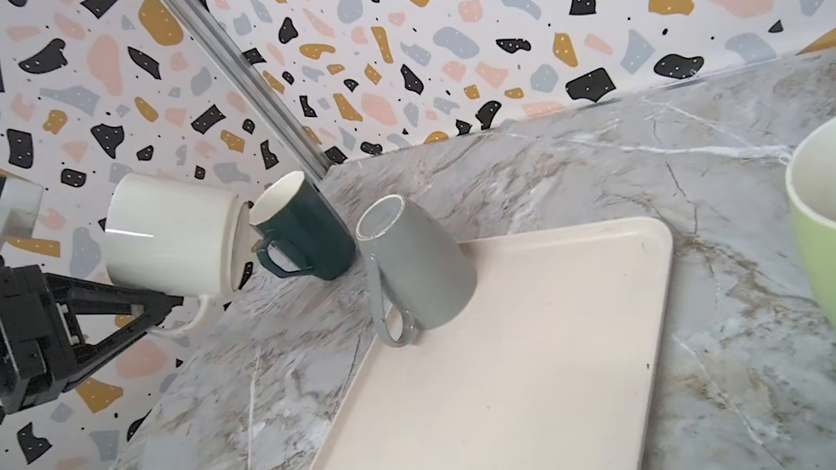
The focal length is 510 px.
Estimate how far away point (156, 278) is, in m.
0.373
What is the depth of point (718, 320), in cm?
33.3
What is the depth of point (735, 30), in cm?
48.5
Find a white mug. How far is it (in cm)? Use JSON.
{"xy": [178, 233], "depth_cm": 36.7}
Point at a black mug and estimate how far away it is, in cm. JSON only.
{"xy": [299, 224], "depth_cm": 57.0}
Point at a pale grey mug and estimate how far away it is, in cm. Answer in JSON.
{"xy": [420, 271], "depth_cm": 43.5}
